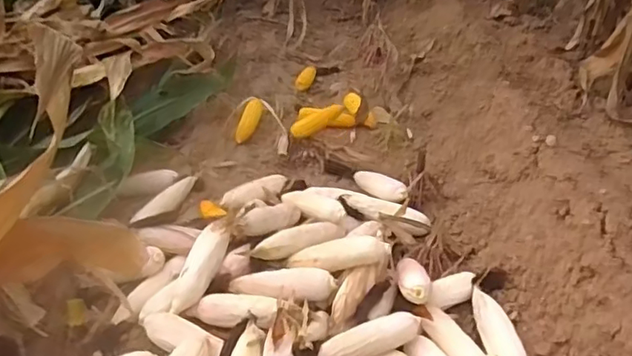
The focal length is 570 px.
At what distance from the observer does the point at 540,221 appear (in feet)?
3.95

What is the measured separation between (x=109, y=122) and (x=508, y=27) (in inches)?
60.66

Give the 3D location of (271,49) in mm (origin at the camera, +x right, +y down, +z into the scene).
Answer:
(-175, -511, 2255)

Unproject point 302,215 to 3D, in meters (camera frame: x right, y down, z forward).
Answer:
(-0.031, 0.084, 1.277)

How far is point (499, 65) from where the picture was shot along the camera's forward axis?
177.1 centimetres

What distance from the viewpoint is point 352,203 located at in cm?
132.0

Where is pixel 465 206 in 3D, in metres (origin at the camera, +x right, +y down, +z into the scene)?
(0.353, 0.067, 1.340)

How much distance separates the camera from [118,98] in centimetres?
142.7

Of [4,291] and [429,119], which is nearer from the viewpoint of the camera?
[4,291]

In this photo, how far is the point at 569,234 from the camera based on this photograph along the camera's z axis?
1137 mm

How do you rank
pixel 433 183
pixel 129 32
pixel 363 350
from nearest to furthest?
pixel 363 350
pixel 433 183
pixel 129 32

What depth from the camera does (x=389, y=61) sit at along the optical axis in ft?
6.22

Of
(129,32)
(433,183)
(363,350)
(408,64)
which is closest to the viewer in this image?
(363,350)

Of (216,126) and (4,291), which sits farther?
(216,126)

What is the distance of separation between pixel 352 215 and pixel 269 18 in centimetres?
152.6

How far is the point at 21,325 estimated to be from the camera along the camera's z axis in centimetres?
100.0

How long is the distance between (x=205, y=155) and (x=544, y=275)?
0.93 meters

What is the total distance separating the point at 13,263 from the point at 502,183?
103.6 centimetres

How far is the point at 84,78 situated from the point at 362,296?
94.2 centimetres

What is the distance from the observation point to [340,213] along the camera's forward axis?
124.4cm

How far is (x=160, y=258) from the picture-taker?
112.1 centimetres

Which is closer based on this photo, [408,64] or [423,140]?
[423,140]

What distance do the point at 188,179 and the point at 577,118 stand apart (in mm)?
1118
